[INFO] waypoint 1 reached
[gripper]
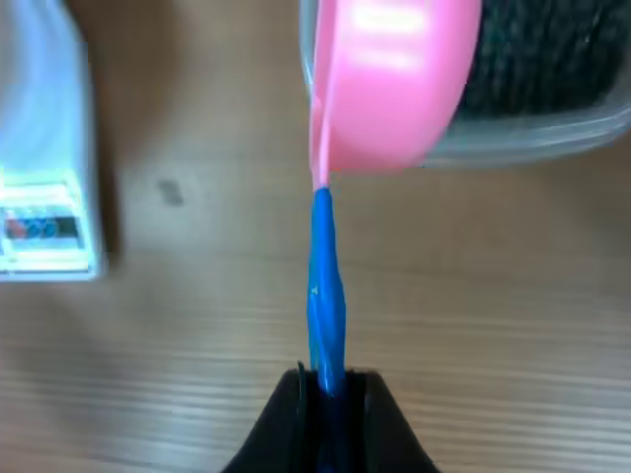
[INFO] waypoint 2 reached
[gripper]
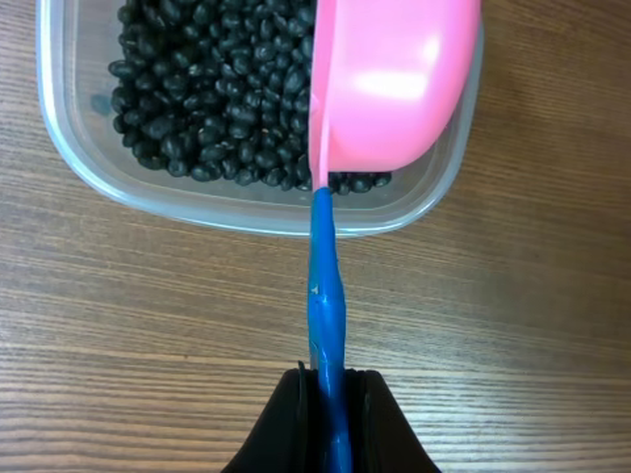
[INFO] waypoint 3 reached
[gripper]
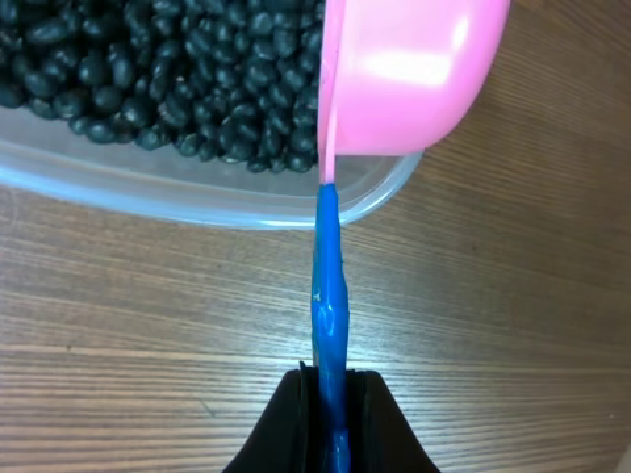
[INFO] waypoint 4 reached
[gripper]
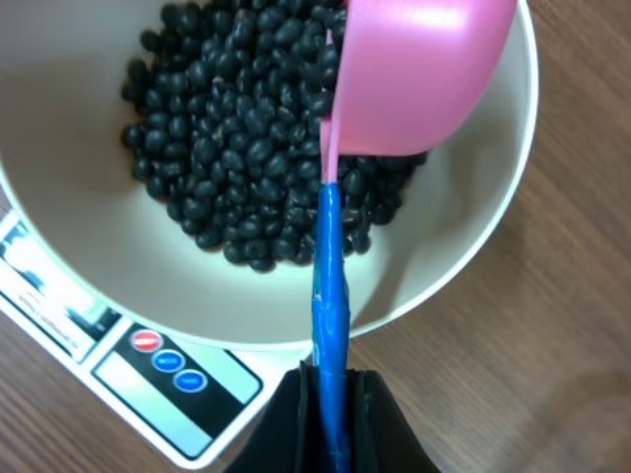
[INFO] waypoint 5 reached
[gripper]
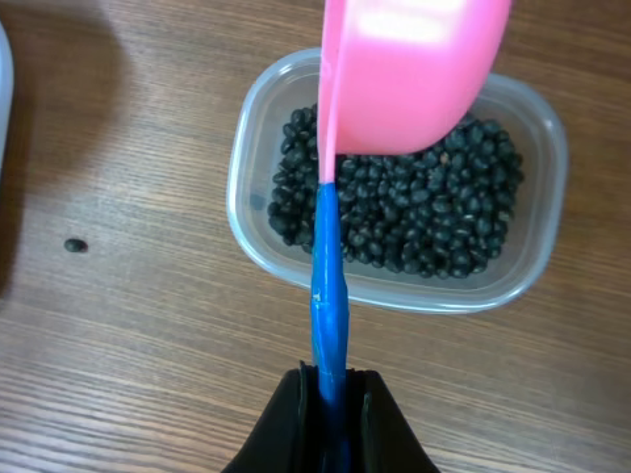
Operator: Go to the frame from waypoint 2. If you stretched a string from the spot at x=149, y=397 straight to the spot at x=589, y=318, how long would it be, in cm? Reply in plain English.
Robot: approx 30.1 cm
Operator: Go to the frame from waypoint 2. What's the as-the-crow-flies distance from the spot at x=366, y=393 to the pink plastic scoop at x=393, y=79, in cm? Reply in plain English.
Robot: My estimate is 7.5 cm.
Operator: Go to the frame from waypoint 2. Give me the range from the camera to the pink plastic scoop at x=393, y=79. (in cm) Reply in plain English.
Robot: The depth is 10.7 cm.
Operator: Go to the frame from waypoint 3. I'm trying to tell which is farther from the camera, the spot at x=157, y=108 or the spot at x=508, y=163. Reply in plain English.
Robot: The spot at x=508, y=163 is further away.
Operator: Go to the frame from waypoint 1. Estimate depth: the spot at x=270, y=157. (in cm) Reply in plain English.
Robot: 28.3 cm from the camera.
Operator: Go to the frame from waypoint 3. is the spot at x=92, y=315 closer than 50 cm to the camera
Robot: Yes.
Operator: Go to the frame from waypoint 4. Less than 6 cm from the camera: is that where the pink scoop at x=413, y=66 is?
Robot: No.
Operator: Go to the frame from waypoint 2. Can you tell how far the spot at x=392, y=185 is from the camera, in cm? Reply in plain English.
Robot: The spot at x=392, y=185 sits about 20.0 cm away.
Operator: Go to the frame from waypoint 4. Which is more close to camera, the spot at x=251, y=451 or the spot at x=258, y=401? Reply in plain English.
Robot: Pretty sure it's the spot at x=251, y=451.
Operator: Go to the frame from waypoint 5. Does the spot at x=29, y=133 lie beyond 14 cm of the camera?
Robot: Yes.
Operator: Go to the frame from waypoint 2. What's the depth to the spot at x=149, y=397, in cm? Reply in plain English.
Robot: Depth: 26.1 cm.
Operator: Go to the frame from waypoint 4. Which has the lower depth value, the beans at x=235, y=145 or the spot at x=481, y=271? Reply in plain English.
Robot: The beans at x=235, y=145 sits closer.
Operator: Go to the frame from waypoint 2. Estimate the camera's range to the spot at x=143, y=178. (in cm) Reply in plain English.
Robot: 17.7 cm, roughly.
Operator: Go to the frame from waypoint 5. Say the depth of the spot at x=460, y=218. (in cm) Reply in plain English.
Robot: The depth is 23.4 cm.
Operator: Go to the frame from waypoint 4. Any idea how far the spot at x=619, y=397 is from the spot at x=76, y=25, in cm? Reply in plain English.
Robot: Best guess: 31.4 cm.
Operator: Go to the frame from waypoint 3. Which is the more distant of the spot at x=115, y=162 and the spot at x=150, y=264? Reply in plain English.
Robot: The farther one is the spot at x=150, y=264.
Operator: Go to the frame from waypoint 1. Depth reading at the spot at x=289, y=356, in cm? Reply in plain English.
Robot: About 29.1 cm from the camera.
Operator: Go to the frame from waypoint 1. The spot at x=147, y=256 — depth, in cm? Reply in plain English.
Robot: That's 31.2 cm.
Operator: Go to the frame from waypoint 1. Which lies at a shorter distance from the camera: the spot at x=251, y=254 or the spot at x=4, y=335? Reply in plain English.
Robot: It looks like the spot at x=251, y=254 is nearer.
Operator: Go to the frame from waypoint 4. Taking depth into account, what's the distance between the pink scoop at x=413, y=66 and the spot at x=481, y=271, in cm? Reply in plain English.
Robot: Best guess: 16.2 cm.
